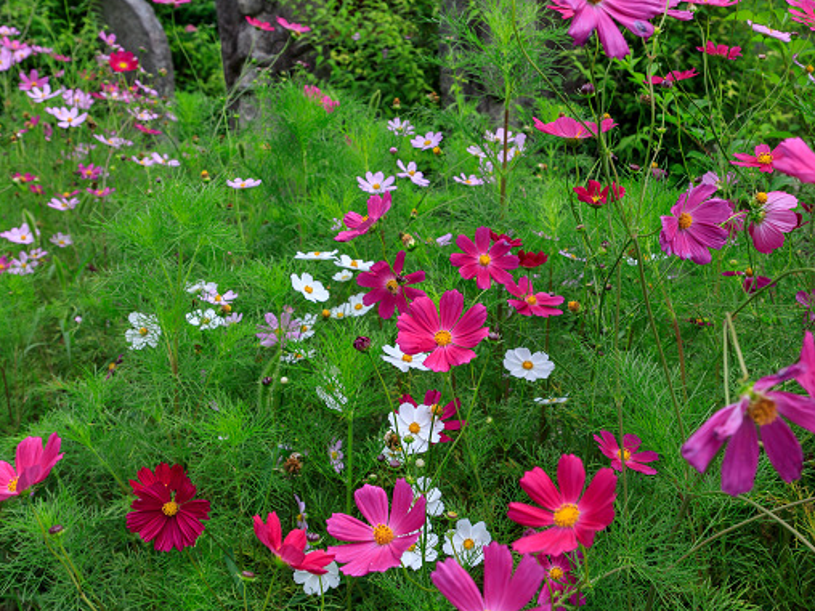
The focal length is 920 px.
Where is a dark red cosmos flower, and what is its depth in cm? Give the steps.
Pixel: (167, 509)
Edges: (150, 469), (183, 547)
Size in pixels = √((183 − 150)² + (547 − 469)²) = 85 px
Real size ≈ 6.4 cm
Distance from the camera = focal length × real size / size in pixels = 920 × 6.4 / 85 = 69.3 cm
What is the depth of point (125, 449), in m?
0.932
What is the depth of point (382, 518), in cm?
66.5
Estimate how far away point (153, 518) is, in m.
0.692
